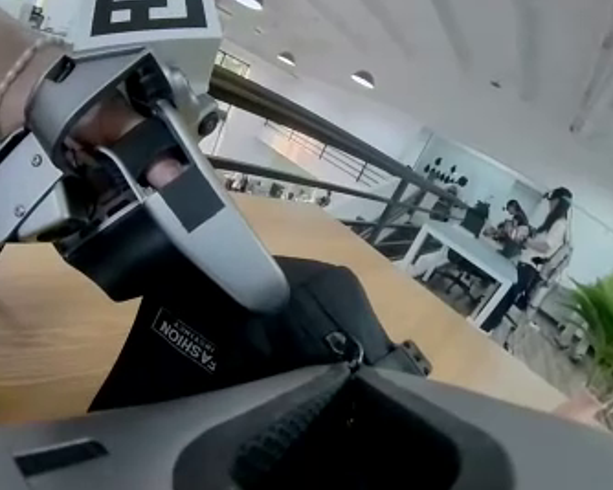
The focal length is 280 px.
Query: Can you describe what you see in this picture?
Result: A gripper is held over a black fabric item on a wooden table, with people around a white table in a bright room behind it.
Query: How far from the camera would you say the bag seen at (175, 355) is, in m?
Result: 0.13
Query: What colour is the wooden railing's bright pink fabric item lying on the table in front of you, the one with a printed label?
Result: Black
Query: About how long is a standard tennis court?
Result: A standard tennis court is about 23.8 metres long.
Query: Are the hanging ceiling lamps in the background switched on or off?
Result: Switched on
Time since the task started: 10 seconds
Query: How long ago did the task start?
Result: 10 seconds ago
